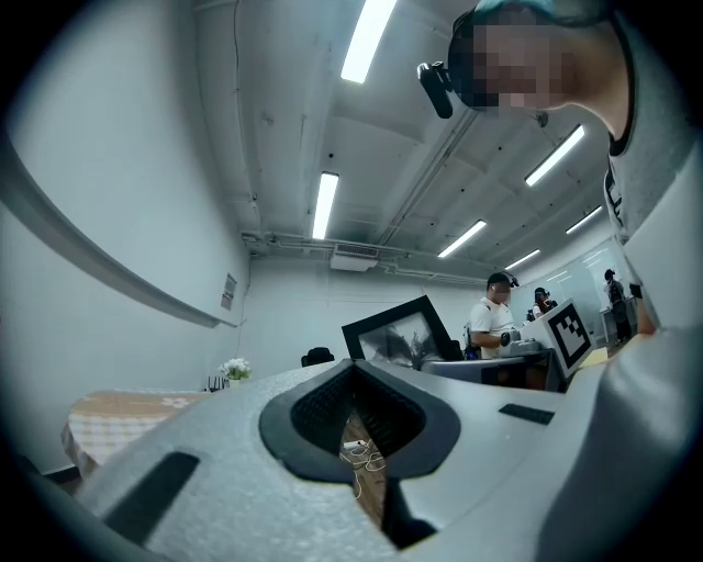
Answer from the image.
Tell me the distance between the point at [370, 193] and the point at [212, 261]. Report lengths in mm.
roughly 2725 millimeters
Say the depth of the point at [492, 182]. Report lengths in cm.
roughly 242.7 centimeters
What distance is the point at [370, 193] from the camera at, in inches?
roughly 106.1 inches
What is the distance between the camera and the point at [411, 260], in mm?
roughly 4360 millimeters
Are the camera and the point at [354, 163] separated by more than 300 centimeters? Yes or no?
no
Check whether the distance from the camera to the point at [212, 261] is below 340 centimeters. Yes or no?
yes
